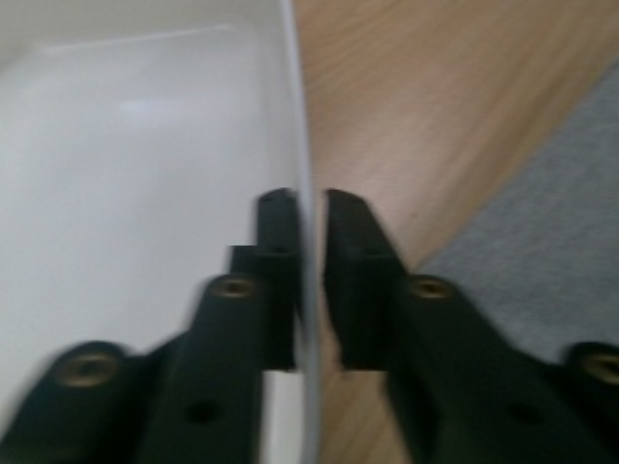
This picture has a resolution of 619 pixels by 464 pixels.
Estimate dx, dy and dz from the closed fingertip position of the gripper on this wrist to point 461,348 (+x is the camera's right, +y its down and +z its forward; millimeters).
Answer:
(20, 15, -48)

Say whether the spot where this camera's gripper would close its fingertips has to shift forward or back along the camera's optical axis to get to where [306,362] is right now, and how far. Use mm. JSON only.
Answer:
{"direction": "back", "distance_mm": 23}

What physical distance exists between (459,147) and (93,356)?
0.196 meters

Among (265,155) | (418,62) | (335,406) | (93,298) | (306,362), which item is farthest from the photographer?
(418,62)

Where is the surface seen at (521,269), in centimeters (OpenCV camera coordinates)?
(9.0, 1.6, 18.6)

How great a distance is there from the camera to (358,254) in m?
0.083

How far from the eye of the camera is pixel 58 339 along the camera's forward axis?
181 mm

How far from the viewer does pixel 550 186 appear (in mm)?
203

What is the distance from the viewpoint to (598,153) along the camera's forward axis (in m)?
0.209

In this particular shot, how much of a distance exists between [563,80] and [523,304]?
5.13 inches

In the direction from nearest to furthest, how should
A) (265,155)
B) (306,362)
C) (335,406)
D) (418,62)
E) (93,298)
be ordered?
(306,362)
(335,406)
(93,298)
(265,155)
(418,62)

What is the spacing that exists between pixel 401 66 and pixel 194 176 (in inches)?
5.17

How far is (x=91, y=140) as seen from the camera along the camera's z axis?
226 millimetres

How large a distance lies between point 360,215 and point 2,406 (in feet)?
0.587

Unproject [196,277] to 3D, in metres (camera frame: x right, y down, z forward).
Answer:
(-0.052, 0.021, 0.191)

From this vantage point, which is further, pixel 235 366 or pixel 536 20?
pixel 536 20

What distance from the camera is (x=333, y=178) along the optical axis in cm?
21.0

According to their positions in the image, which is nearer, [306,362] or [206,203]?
[306,362]

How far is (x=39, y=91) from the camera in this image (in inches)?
9.57

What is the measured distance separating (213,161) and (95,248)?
7.3cm

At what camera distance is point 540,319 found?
0.177 metres

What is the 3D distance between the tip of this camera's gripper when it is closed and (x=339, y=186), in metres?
0.099

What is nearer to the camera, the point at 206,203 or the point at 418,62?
the point at 206,203

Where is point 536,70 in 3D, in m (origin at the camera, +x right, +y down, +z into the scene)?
(0.122, -0.087, 0.234)

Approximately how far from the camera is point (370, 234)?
0.091m

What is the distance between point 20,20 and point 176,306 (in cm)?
20.2

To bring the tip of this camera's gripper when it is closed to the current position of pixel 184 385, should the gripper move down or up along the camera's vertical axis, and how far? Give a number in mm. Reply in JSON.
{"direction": "down", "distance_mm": 19}
